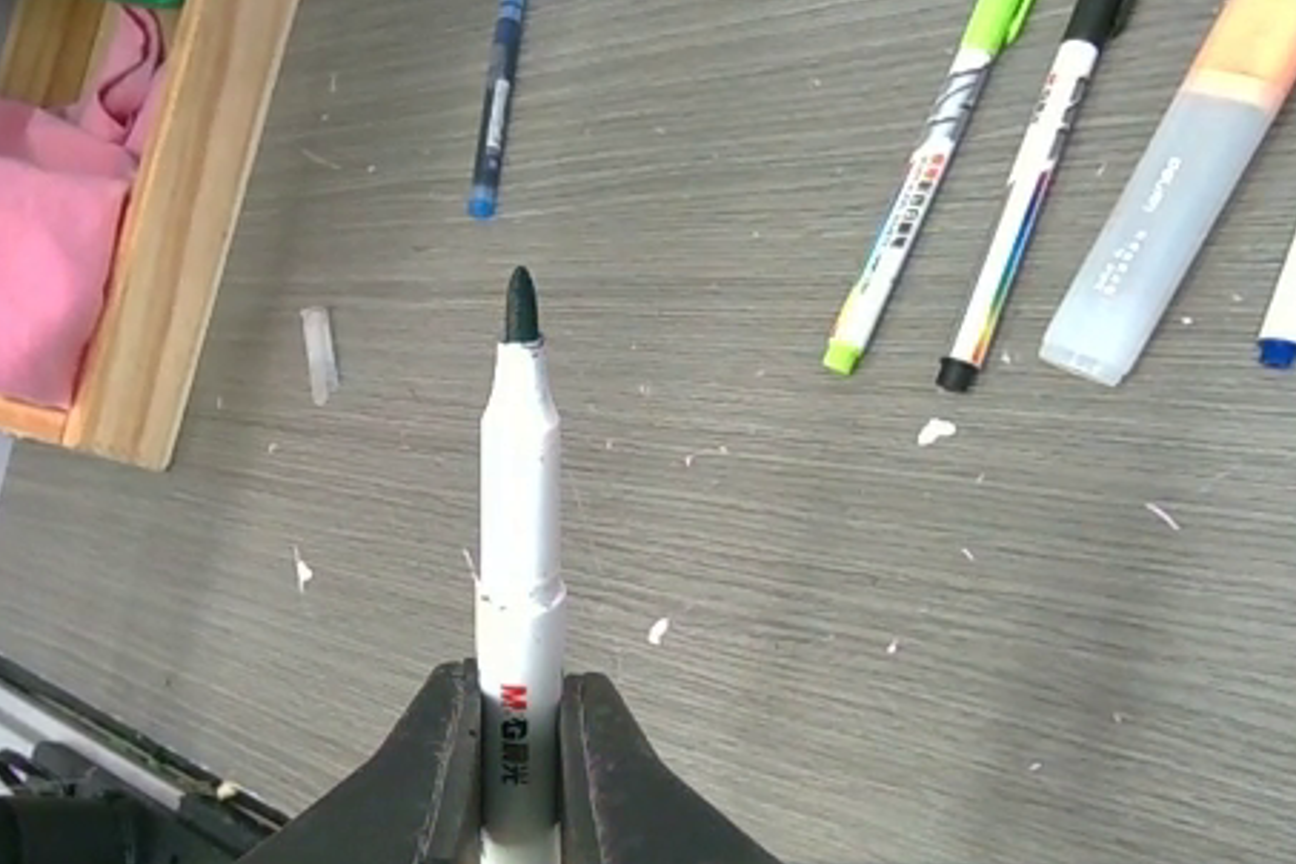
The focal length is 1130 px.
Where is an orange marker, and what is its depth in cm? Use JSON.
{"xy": [1263, 38], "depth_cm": 26.6}
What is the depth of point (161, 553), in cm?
56.8
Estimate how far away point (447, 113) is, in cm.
48.5
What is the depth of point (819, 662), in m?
0.329
